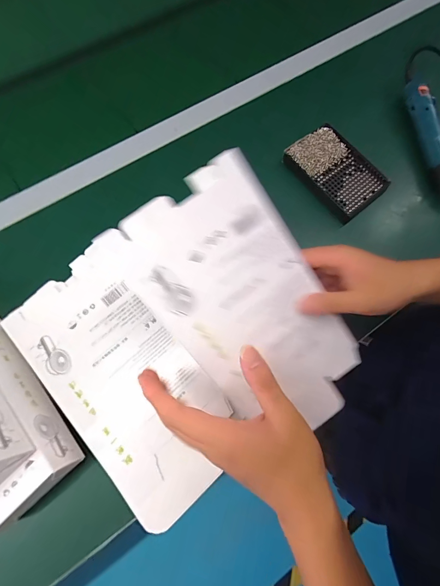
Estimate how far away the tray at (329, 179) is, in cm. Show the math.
Opposite edges: (300, 138), (368, 205)
Real size ~ 14.3 cm
Apparent size = sqrt((368 - 300)**2 + (205 - 138)**2) = 95 px
Focal length ~ 310 px
Distance = focal length * real size / apparent size = 310 * 14.3 / 95 = 46.7 cm
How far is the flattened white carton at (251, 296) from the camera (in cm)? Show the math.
Opposite edges: (187, 177), (332, 416)
Real size ~ 27.0 cm
Apparent size = sqrt((332 - 187)**2 + (416 - 177)**2) = 280 px
Distance = focal length * real size / apparent size = 310 * 27.0 / 280 = 29.9 cm
